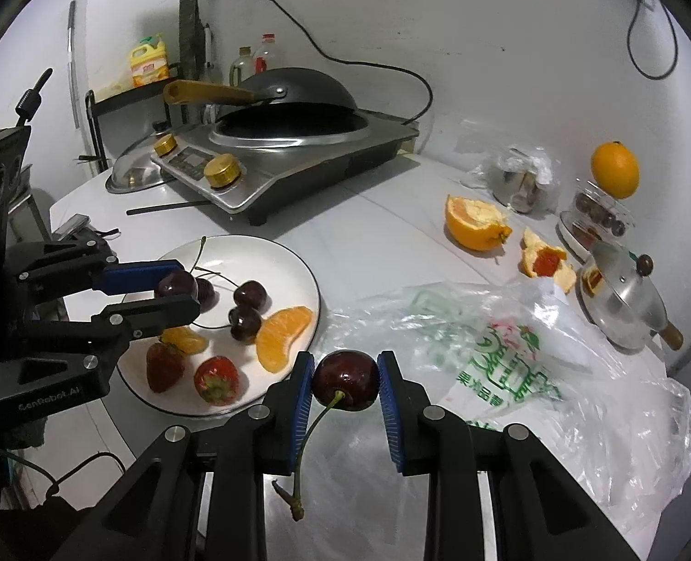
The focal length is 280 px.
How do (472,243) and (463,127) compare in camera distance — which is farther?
(463,127)

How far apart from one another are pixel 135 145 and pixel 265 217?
472 millimetres

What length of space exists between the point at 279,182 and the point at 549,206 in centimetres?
51.6

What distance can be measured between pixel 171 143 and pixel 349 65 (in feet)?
1.500

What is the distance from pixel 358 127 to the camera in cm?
39.5

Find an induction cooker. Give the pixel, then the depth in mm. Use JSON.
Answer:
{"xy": [298, 155], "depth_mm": 316}

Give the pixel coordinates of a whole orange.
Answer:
[615, 169]

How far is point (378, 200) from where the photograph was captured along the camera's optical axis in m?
0.410

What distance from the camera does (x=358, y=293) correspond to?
0.899 feet

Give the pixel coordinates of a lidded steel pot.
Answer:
(624,297)

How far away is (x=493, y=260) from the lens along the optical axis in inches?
12.99

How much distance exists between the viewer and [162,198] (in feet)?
1.298

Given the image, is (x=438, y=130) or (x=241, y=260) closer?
(x=241, y=260)

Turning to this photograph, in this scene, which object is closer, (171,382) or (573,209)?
(171,382)

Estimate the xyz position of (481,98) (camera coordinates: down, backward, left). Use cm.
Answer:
(-37.2, -43.8, -27.8)

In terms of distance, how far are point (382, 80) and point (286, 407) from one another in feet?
2.237

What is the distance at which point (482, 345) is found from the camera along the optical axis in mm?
226

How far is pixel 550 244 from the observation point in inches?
15.11

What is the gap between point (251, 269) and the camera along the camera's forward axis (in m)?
0.268

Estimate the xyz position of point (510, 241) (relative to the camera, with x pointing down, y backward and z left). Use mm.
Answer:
(-60, -370, -247)
